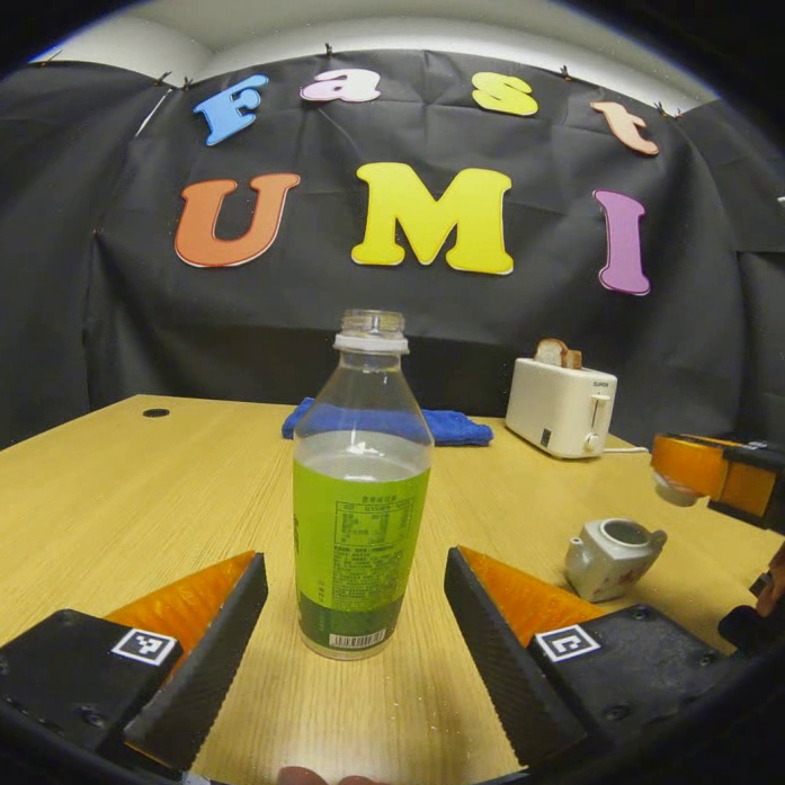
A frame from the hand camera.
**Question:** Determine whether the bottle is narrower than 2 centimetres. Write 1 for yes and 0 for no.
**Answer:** 0

